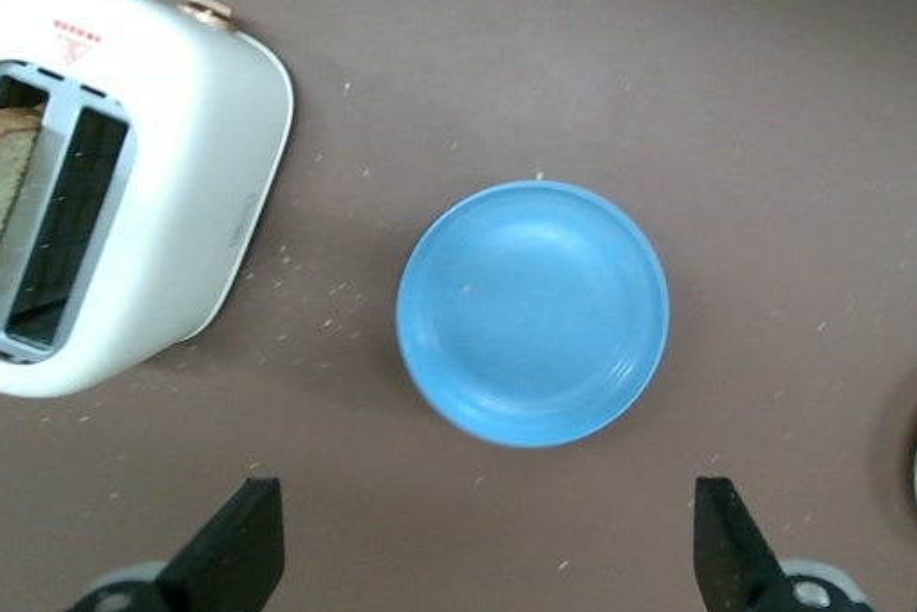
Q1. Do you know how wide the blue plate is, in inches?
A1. 7.8 inches

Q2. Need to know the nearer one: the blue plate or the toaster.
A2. The toaster

